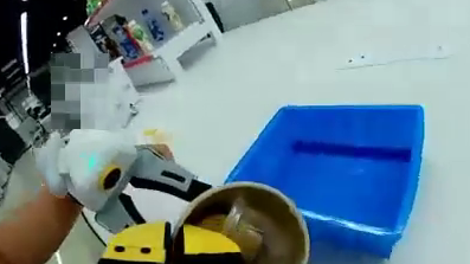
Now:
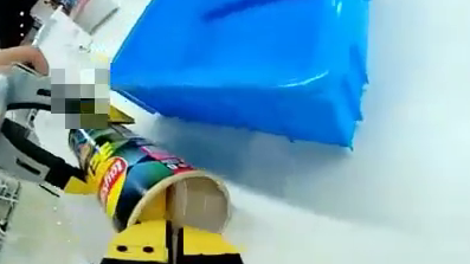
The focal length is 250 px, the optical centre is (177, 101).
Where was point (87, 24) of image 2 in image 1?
[136, 81]
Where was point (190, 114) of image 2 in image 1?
hidden
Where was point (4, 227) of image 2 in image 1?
out of view
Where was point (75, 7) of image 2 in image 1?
[130, 62]
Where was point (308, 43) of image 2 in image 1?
[371, 196]
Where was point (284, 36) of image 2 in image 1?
[356, 186]
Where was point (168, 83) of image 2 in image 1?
[314, 220]
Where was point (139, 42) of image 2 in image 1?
[253, 160]
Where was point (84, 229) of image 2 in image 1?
out of view
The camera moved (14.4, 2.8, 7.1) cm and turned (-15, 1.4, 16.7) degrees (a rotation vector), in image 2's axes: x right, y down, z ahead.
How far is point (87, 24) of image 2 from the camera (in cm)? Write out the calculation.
In image 1: (136, 81)
Lens distortion: too large to triangulate
Depth ≈ 128.8 cm
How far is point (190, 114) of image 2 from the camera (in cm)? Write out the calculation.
In image 1: hidden, so can't triangulate
Depth ≈ 20.3 cm
